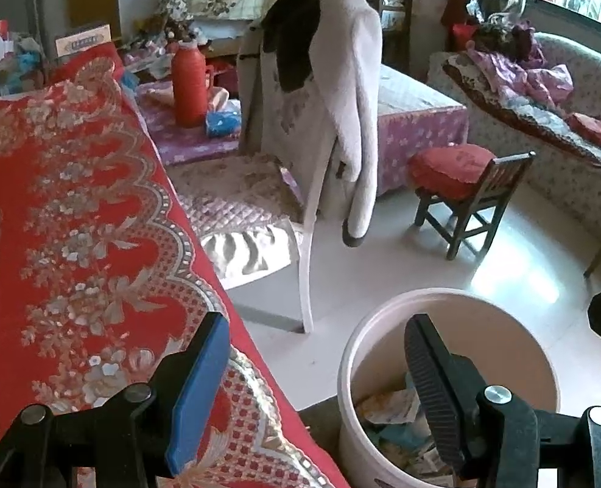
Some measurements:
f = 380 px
camera-to-spot at pixel (503, 418) distance ... 66 mm
nearer item, the spot at pixel (500, 40) vs the spot at pixel (504, 269) ... the spot at pixel (504, 269)
line length the spot at pixel (361, 216) to the spot at pixel (561, 442) ... 835 mm
depth to the spot at pixel (215, 376) ... 100 mm
range to the spot at pixel (561, 442) ... 60 mm
